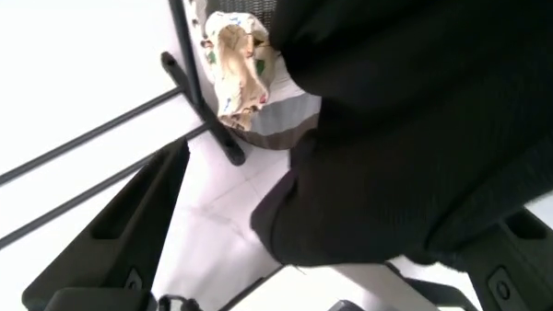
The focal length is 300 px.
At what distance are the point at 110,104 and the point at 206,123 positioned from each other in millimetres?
275

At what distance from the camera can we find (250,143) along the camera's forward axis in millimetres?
799

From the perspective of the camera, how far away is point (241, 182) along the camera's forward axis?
76.3cm

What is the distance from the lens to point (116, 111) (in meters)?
0.81

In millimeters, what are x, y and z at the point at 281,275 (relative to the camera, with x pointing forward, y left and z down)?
(455, -8, 183)

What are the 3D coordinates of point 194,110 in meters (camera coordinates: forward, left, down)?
(0.835, 0.226, -0.124)

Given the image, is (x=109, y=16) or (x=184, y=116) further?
(x=109, y=16)

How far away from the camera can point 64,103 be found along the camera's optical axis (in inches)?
31.69

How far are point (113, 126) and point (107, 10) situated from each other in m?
0.44

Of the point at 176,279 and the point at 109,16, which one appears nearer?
the point at 176,279

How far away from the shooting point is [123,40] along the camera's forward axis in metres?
0.92

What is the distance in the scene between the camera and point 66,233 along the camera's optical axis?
0.67 metres

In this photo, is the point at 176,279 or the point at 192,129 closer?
the point at 176,279

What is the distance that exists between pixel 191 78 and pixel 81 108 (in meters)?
0.35

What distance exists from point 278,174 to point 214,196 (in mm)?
172

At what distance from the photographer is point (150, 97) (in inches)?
33.14

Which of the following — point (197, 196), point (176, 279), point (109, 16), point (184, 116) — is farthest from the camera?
point (109, 16)

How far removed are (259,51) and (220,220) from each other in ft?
1.65

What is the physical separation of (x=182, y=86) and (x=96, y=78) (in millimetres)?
251

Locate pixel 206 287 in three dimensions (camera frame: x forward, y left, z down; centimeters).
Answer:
(65.5, 15.2, 29.0)

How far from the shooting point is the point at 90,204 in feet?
2.29

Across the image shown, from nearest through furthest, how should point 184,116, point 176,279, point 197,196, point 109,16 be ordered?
1. point 176,279
2. point 197,196
3. point 184,116
4. point 109,16

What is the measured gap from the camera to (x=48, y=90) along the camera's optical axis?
81.7cm
